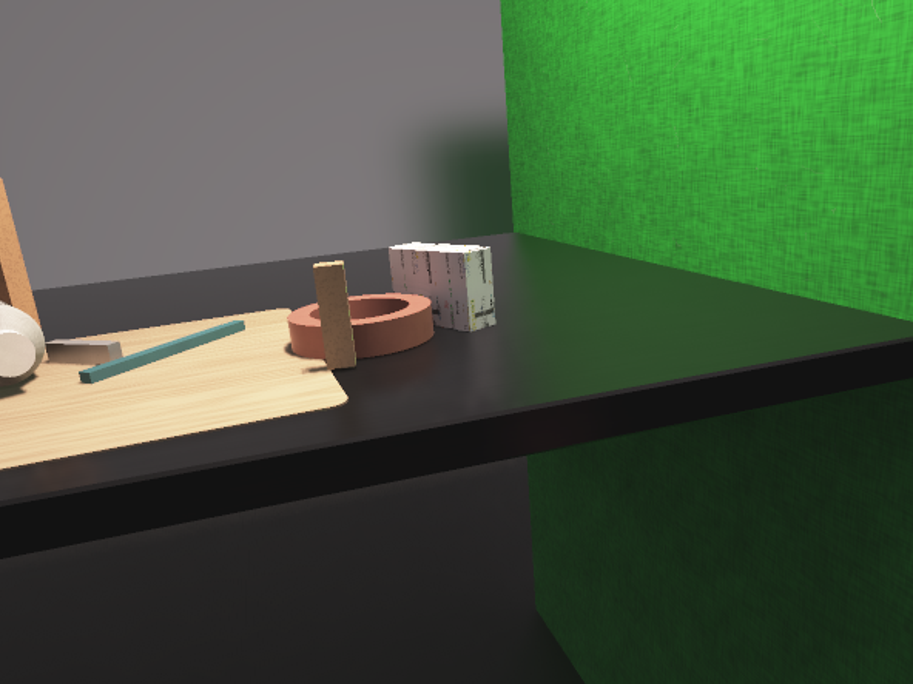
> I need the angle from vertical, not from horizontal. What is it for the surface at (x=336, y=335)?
0°
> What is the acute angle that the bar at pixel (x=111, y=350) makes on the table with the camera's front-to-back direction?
67°
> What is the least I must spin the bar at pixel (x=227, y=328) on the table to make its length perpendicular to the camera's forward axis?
62°
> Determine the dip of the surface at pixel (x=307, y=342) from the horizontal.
90°
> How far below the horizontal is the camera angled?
15°
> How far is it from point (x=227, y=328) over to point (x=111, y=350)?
9 centimeters
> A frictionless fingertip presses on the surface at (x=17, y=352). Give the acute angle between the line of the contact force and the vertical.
90°
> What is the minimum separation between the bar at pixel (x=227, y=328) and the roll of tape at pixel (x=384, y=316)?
8 centimeters
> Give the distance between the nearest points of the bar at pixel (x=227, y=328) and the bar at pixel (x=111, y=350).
2 centimeters
